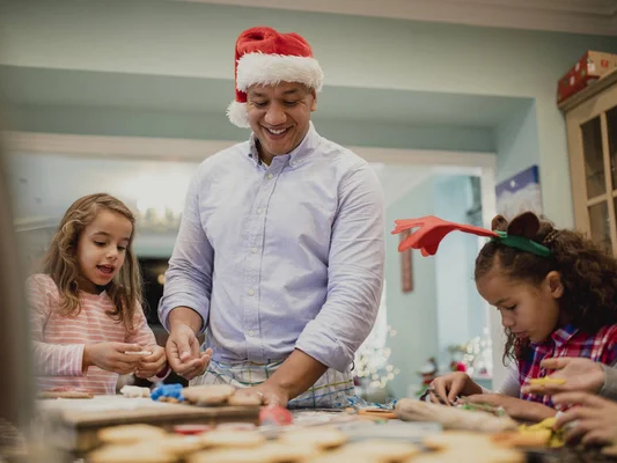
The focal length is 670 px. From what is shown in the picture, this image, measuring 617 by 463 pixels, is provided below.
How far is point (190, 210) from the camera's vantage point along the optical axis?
1.33 metres

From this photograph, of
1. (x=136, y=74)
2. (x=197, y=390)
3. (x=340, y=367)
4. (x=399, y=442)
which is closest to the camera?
(x=399, y=442)

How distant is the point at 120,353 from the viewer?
3.52 feet

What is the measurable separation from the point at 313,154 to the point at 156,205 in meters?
5.13

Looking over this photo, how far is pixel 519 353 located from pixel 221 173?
0.65m

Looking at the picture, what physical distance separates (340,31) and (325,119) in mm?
506

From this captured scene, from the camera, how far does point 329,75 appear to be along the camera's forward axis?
2842 millimetres

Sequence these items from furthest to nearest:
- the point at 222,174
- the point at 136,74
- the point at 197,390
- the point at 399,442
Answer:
the point at 136,74 → the point at 222,174 → the point at 197,390 → the point at 399,442

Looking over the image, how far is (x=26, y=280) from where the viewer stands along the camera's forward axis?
328mm

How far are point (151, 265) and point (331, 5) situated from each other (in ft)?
16.5

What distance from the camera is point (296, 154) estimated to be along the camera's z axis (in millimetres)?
1238

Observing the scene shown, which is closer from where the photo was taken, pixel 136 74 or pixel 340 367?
pixel 340 367

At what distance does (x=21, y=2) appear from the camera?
2.61m

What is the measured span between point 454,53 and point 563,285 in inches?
80.2

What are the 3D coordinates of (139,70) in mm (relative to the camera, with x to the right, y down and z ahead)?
(-677, -647, 2677)

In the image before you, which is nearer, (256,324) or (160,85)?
(256,324)

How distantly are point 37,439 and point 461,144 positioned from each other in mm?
3285

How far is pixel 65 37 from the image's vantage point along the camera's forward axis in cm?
263

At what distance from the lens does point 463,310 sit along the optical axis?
18.6 ft

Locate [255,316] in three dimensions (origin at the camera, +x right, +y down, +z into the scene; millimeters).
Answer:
(-92, 146, 1154)

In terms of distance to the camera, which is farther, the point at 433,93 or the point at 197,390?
the point at 433,93

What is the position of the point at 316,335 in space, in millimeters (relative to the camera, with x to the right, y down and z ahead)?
(12, 155, 1007)

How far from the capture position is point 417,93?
9.66 feet
